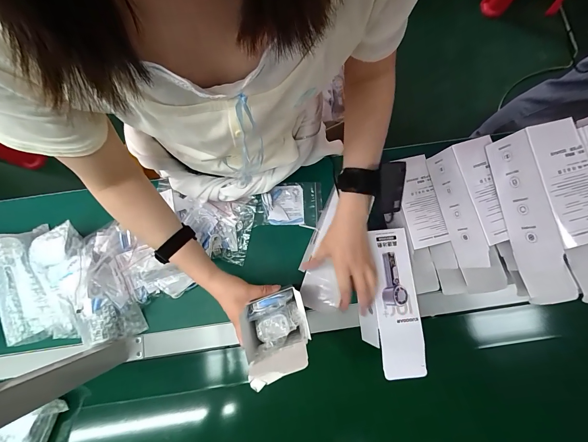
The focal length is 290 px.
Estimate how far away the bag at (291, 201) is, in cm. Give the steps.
Edge pixels: (256, 207), (322, 207)
Physical size ~ 13.3 cm
Apparent size = 322 - 256 = 66 px
Depth = focal length * physical size / apparent size = 290 * 13.3 / 66 = 58.4 cm
